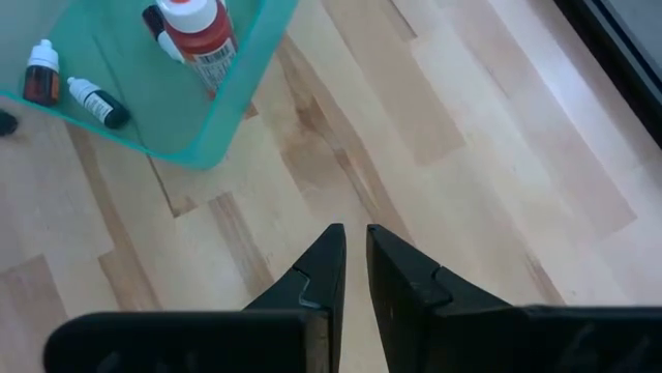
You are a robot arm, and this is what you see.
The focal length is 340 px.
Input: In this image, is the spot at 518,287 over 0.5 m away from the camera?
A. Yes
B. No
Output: B
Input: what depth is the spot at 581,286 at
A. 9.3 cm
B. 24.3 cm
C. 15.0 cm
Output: B
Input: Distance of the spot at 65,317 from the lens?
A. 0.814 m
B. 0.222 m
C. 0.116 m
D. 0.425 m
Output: B
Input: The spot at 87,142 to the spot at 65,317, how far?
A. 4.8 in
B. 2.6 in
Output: A
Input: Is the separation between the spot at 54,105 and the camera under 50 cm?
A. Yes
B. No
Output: A
